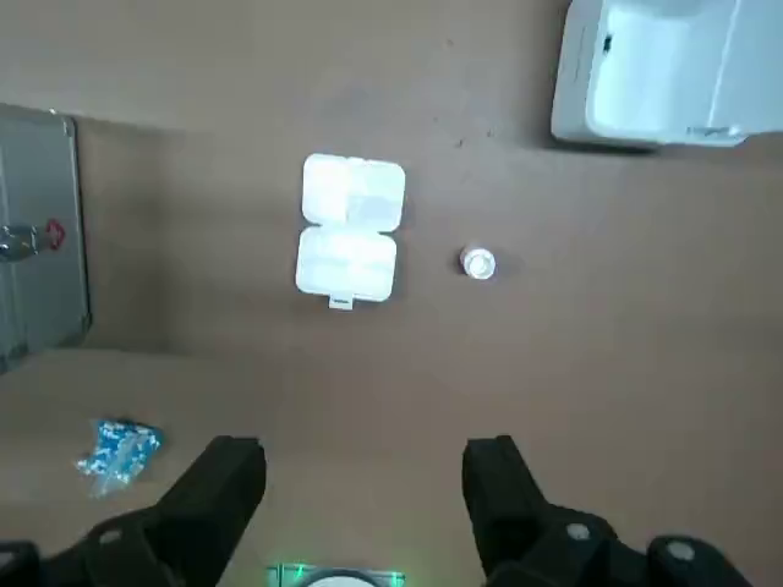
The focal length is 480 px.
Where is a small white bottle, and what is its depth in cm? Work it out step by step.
Pixel: (478, 263)
Edges: (460, 263), (496, 263)
Apparent size = 496 − 460 = 36 px
Real size ≈ 3.8 cm
Depth = focal length × real size ÷ apparent size = 480 × 3.8 ÷ 36 = 50.7 cm
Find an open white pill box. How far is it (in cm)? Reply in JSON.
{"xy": [348, 229], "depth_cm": 53.1}
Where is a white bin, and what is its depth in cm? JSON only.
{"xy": [649, 72], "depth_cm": 49.7}
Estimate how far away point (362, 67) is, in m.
0.501
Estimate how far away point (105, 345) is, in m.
0.584
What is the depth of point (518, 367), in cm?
58.9
